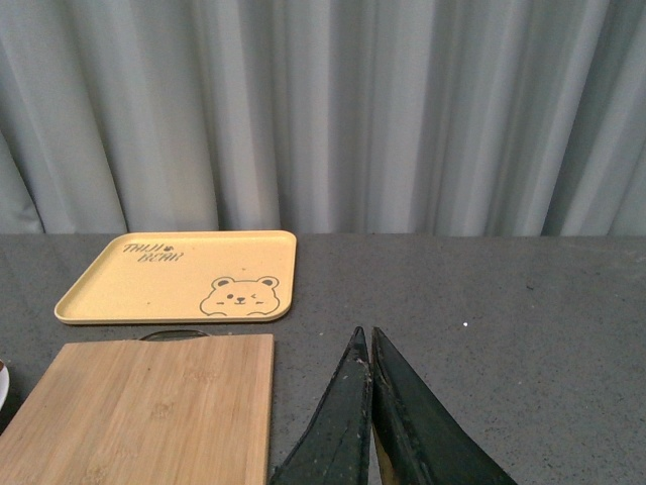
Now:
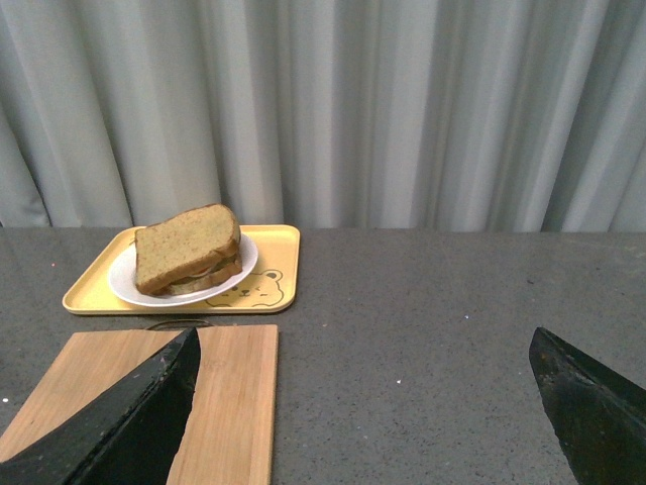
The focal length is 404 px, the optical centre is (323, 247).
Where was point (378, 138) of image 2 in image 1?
[374, 142]
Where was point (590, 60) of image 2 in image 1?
[589, 62]
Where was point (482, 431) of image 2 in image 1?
[482, 444]
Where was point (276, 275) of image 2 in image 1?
[272, 282]
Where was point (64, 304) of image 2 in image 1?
[55, 314]
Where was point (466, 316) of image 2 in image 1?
[465, 324]
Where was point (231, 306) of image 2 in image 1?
[226, 315]
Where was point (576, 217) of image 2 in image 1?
[576, 220]
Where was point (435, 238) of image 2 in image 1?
[433, 243]
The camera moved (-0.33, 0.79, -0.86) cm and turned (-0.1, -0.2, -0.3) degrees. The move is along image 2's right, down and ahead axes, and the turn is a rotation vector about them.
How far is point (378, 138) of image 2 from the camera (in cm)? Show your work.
Same point in image 1: (374, 142)
Lens distortion: small
Corrected for the turn = (374, 142) rotated by (0.1, 0.2, 0.3) degrees = (376, 141)
Shift in y = 141 − 138 = 3 px, too small to triangulate
Depth by eye ≈ 67.7 cm
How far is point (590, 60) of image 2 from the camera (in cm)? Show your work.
Same point in image 1: (589, 62)
Lens distortion: small
Corrected for the turn = (589, 62) rotated by (0.1, 0.2, 0.3) degrees = (592, 62)
Shift in x = 592 − 590 = 2 px, too small to triangulate
Depth by eye ≈ 58.0 cm
